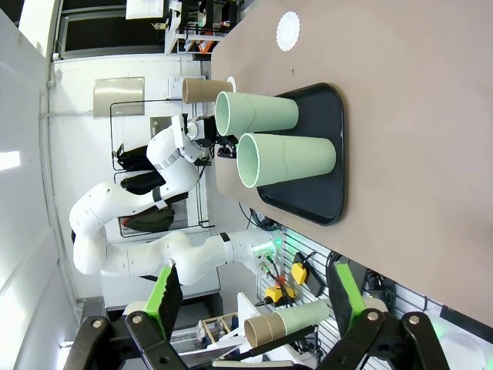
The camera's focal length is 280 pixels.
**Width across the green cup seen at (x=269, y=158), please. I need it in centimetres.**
7.0 cm.

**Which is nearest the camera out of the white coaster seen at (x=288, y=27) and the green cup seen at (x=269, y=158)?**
The green cup.

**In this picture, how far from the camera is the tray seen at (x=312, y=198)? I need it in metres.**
0.560 m.

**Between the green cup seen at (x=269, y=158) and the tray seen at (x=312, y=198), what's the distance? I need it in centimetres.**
19.1 cm.

